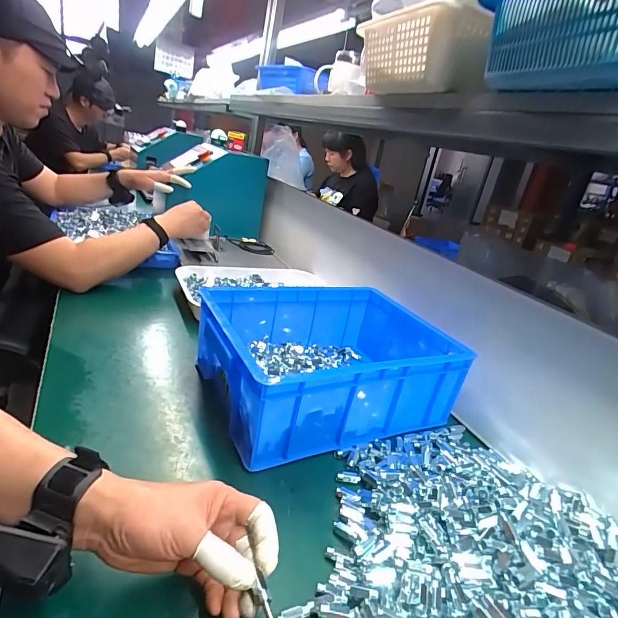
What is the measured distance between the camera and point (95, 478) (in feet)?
1.007

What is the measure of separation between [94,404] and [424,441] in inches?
17.60

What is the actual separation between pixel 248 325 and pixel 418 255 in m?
0.320

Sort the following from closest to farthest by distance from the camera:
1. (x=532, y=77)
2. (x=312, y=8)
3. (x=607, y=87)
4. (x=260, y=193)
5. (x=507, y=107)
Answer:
1. (x=607, y=87)
2. (x=532, y=77)
3. (x=507, y=107)
4. (x=260, y=193)
5. (x=312, y=8)

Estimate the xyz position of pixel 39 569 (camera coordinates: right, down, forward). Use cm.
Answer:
(-17.7, 17.1, 26.1)

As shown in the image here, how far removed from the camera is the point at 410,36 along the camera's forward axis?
559 millimetres

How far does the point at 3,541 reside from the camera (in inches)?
10.87

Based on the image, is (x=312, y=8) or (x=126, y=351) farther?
(x=312, y=8)

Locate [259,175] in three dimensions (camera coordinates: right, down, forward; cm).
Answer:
(-15.9, -42.6, 126.7)

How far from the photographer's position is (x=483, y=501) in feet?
1.389

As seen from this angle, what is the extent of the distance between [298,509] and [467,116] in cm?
51.5

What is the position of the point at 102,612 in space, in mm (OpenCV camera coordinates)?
(-159, 234, 307)

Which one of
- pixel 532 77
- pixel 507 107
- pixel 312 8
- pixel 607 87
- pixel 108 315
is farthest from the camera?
pixel 312 8

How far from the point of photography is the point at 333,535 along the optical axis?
0.398 metres

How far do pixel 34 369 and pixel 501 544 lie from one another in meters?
0.923

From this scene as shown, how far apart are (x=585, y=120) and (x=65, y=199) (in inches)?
48.03

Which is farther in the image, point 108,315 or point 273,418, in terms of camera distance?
point 108,315

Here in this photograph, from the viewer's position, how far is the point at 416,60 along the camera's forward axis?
1.787 ft

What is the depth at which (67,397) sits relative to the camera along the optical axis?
0.513 meters

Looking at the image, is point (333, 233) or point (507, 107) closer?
point (507, 107)

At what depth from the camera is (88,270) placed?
762 mm

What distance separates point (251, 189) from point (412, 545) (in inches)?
46.11

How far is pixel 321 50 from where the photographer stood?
6.746 feet
